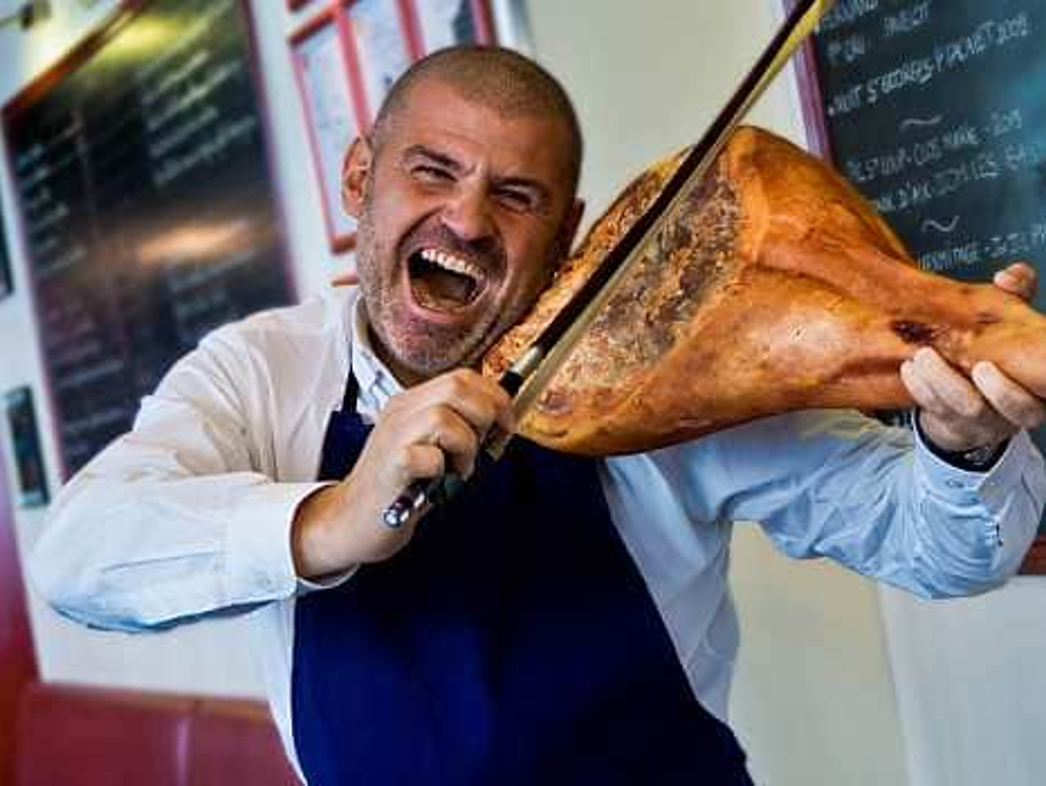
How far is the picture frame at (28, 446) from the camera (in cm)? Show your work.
Endpoints: (15, 387), (37, 506)
Actual size ≈ 33.0 cm
Size in the image = √((37 − 15)² + (506 − 387)²) = 121 px
Focal length ≈ 1430 px
Distance = focal length × actual size ÷ size in the image = 1430 × 33.0 ÷ 121 = 390.0 cm
